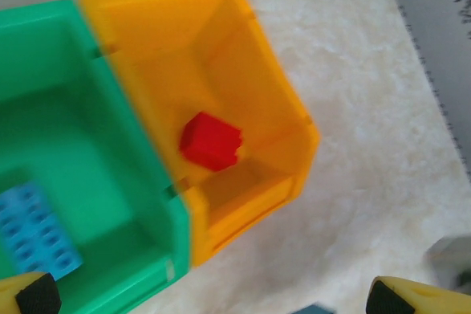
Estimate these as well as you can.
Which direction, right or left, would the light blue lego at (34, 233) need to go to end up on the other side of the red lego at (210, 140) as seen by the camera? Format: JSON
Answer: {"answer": "right"}
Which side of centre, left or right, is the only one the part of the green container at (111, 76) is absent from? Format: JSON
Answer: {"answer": "right"}
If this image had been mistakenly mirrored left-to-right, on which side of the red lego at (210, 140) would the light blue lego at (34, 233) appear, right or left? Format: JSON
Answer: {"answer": "right"}
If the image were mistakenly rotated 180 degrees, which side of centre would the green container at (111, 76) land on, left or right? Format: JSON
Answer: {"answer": "right"}
